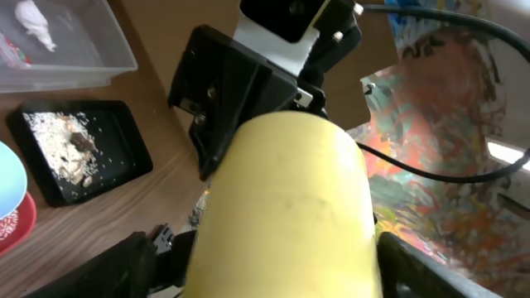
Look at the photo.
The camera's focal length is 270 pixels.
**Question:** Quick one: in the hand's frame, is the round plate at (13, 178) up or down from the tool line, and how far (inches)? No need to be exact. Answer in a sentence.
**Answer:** Move the gripper 5 in down.

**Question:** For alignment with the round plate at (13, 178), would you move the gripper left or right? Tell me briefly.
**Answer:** Left, judging by the image.

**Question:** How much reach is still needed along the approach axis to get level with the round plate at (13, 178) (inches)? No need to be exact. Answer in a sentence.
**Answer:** The round plate at (13, 178) is 9 in ahead.

